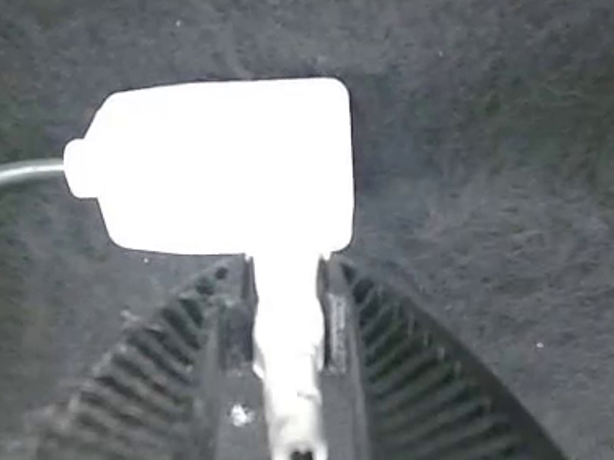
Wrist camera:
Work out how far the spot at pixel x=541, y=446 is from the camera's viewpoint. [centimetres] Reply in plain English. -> The camera sees the spot at pixel x=541, y=446 at a depth of 8.9 centimetres.
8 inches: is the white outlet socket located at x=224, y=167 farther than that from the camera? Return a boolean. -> false
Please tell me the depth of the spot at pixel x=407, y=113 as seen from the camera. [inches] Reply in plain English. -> In this image, the depth of the spot at pixel x=407, y=113 is roughly 5.6 inches.
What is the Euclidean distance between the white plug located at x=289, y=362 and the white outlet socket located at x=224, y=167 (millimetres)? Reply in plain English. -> Taking depth into account, the white plug located at x=289, y=362 and the white outlet socket located at x=224, y=167 are 38 millimetres apart.
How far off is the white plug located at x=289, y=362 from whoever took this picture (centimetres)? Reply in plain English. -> The camera sees the white plug located at x=289, y=362 at a depth of 12.3 centimetres.
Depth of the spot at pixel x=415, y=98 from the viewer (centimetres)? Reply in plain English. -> From where the picture was taken, the spot at pixel x=415, y=98 is about 14.0 centimetres away.
